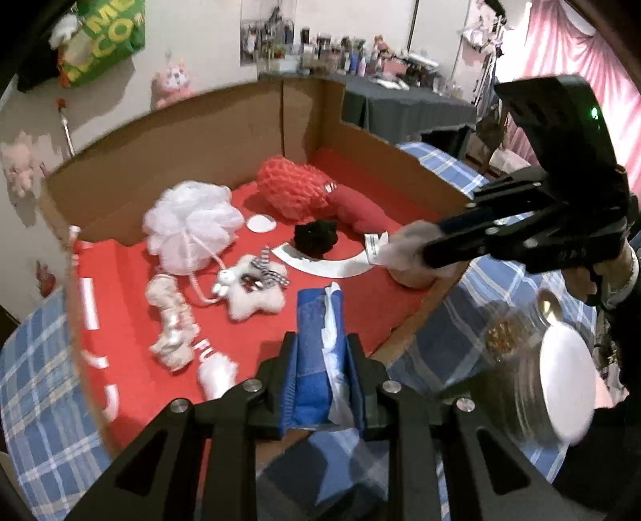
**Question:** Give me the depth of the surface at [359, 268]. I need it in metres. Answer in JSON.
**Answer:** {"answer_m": 0.234}

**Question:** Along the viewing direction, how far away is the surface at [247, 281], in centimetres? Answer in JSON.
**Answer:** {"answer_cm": 20.1}

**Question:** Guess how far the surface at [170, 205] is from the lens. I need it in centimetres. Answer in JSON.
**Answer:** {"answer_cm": 17.8}

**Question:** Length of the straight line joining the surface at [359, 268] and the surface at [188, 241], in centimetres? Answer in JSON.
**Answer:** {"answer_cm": 15.9}

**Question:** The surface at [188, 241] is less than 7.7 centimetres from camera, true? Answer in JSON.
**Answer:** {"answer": false}

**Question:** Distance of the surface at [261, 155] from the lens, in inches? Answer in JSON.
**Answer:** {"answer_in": 11.1}

